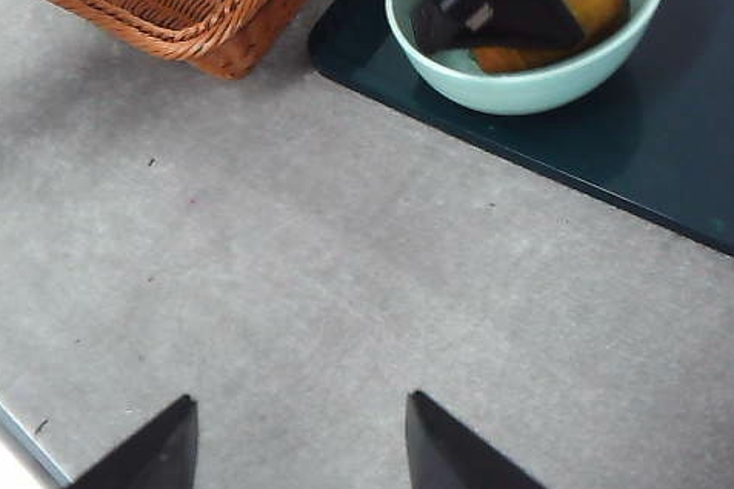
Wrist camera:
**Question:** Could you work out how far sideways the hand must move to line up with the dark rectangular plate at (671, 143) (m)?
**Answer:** From here, 0.168 m right.

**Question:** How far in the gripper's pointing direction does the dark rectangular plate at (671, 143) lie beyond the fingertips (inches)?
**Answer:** About 8.1 in.

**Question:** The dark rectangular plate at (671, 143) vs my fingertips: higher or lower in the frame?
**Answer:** In the frame, the dark rectangular plate at (671, 143) appears higher than the fingertips.

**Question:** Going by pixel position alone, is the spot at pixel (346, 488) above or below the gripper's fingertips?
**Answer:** In the photo, the spot at pixel (346, 488) is below the gripper's fingertips.

